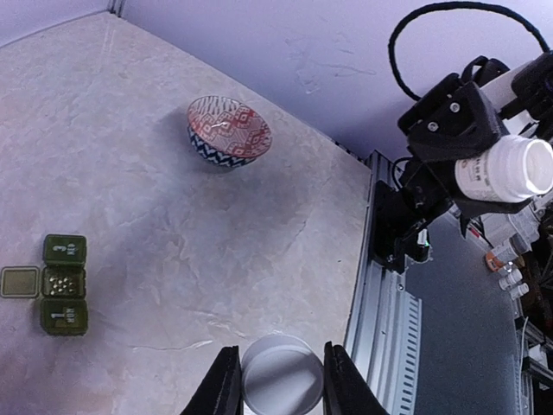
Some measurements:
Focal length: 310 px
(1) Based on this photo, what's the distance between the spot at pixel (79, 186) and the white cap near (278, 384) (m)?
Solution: 0.307
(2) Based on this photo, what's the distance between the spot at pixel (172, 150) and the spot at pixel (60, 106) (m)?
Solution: 0.178
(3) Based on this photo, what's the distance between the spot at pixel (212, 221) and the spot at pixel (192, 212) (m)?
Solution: 0.026
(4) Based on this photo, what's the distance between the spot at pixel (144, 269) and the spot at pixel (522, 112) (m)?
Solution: 0.356
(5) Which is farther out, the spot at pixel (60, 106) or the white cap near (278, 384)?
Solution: spot at pixel (60, 106)
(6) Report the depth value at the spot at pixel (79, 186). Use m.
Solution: 0.286
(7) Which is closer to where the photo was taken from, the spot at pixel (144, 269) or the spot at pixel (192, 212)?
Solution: spot at pixel (144, 269)
